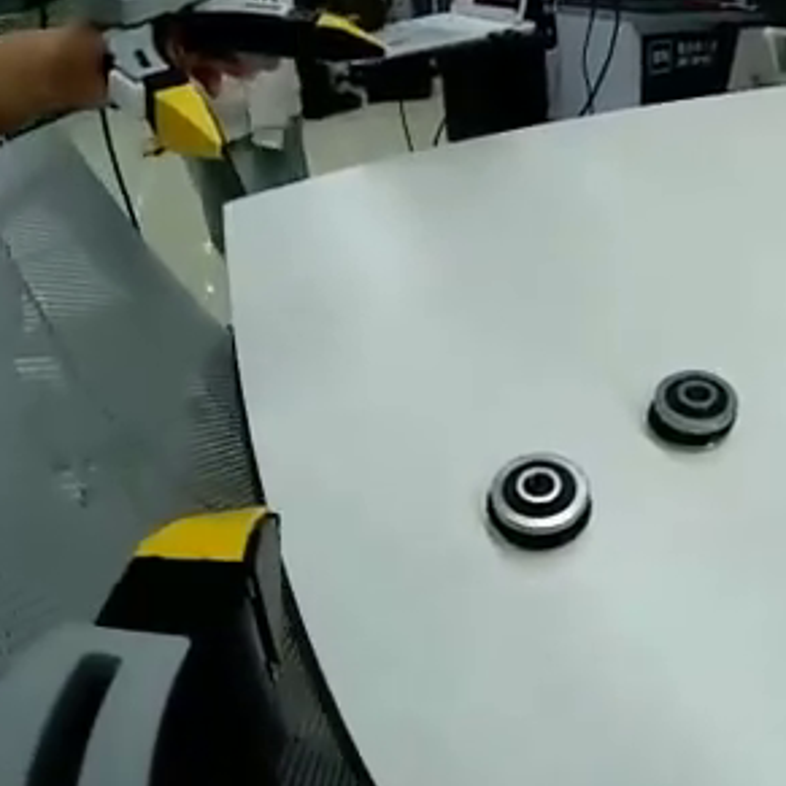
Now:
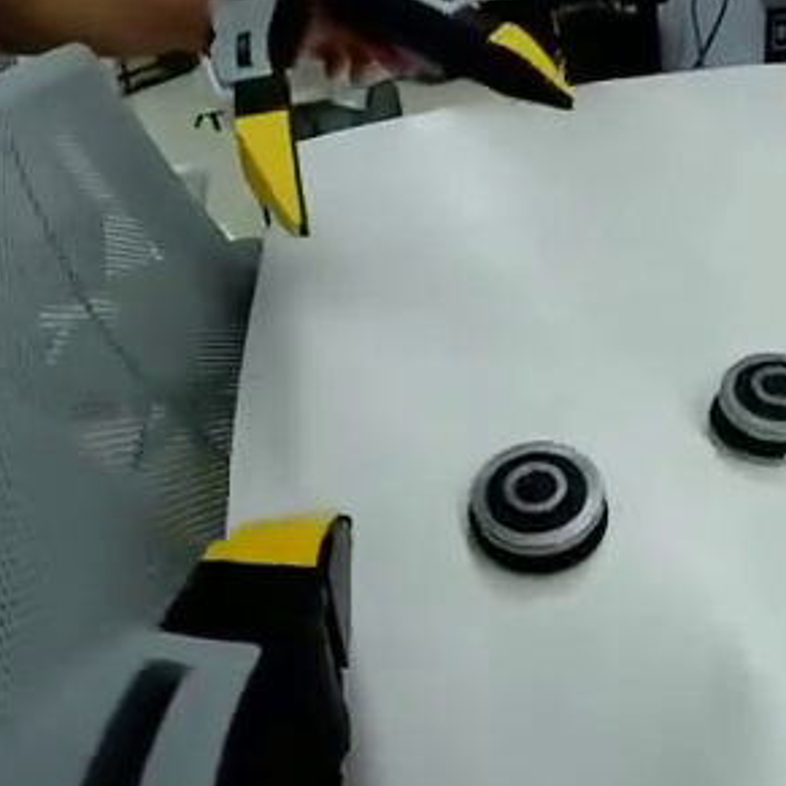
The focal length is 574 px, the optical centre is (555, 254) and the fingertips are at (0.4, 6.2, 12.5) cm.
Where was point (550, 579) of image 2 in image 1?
[552, 553]
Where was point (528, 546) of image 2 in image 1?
[539, 528]
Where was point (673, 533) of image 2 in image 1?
[634, 513]
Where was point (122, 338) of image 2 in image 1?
[112, 403]
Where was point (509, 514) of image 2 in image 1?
[522, 505]
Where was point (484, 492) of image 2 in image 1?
[500, 491]
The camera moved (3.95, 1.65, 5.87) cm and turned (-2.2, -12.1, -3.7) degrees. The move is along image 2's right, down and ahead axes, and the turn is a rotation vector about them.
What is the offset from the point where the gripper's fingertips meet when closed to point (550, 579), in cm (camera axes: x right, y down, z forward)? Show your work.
Match in image 1: (552, 553)
Lens distortion: noticeable, but triangulation still works here
Corrected for the turn = (552, 553) rotated by (2.2, 12.1, 3.7) degrees = (655, 534)
Disparity in x = 655 − 550 = 105 px
Pixels from centre = 655 − 555 = 100 px
Depth = (focal length × move right − pixels from centre × move ahead) / disparity = (574 × 3.95 − 100 × 5.87) / 105 = (2267.3 − 587) / 105 = 1680.3 / 105 = 16.0 cm
Right of the camera ≈ -0.2 cm
Down from the camera ≈ 10.2 cm
Offset = (right, down, depth) − fingertips = (-0.2, 10.2, 16.0) − (0.4, 6.2, 12.5) = (-0.6, 4.0, 3.5) cm
If I closed now, would that point be between the fingertips? no
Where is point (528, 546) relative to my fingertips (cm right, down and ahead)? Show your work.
Match in image 1: (539, 528)
Lens distortion: noticeable, but triangulation still works here
Corrected for the turn = (539, 528) rotated by (2.2, 12.1, 3.7) degrees = (643, 507)
Disparity in x = 643 − 528 = 115 px
Pixels from centre = 643 − 555 = 88 px
Depth = (focal length × move right − pixels from centre × move ahead) / disparity = (574 × 3.95 − 88 × 5.87) / 115 = (2267.3 − 516.56) / 115 = 1750.74 / 115 = 15.2 cm
Right of the camera ≈ -0.8 cm
Down from the camera ≈ 8.5 cm
Offset = (right, down, depth) − fingertips = (-0.8, 8.5, 15.2) − (0.4, 6.2, 12.5) = (-1.2, 2.3, 2.7) cm
If I closed now, would that point be between the fingertips? no
